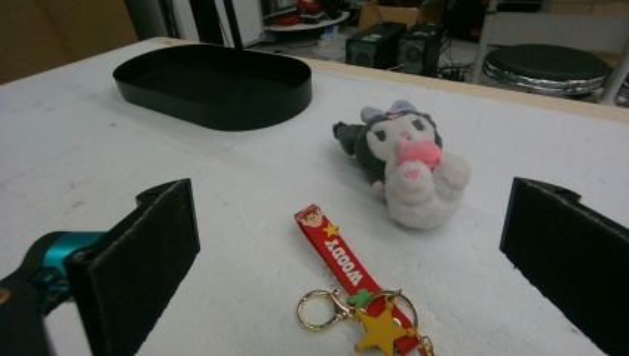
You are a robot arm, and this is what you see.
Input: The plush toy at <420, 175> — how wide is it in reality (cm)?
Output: 6.0
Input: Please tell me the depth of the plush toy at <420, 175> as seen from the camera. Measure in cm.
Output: 18.9
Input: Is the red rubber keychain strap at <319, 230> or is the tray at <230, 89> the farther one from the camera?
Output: tray
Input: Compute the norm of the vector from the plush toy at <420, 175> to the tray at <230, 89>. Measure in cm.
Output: 31.5
